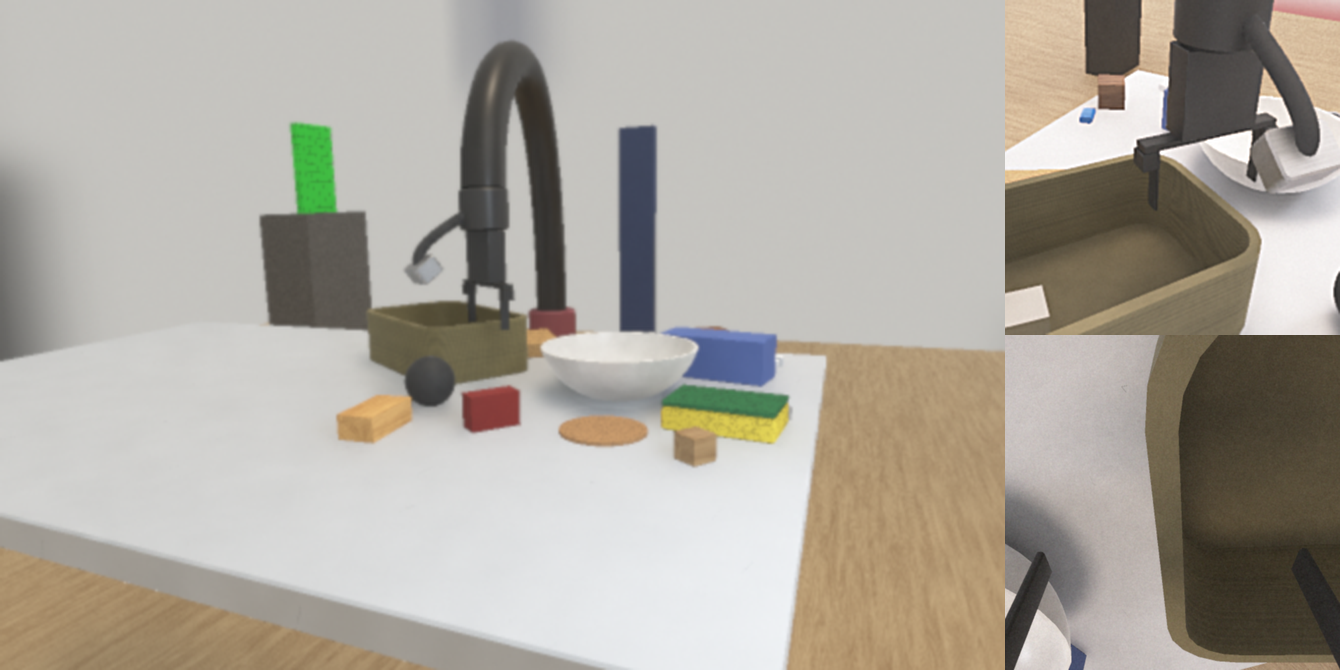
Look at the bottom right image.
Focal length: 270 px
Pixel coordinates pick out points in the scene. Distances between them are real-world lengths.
The Euclidean distance from point [1269, 350] to point [1275, 374] measures 1.1 centimetres.
In the comparison between point [1151, 546] and point [1239, 608], the closer to the camera is point [1239, 608].
In this photo, of point [1269, 350] and point [1204, 440], the one closer to the camera is point [1269, 350].
